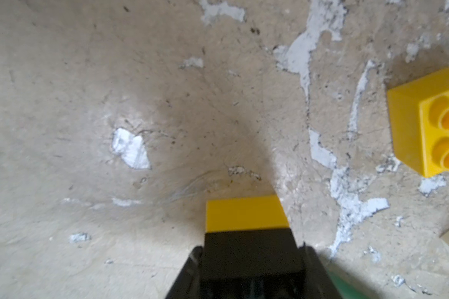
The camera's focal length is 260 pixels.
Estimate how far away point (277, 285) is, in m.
0.08
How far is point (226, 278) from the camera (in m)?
0.07
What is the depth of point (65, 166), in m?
0.10
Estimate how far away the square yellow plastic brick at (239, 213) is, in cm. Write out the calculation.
True size ~ 3.1 cm
Edge pixels: (206, 216), (283, 211)
Size in the image = sqrt((283 - 206)**2 + (216 - 211)**2) = 77 px
Distance from the camera = focal length * true size / size in the image = 260 * 3.1 / 77 = 10.5 cm
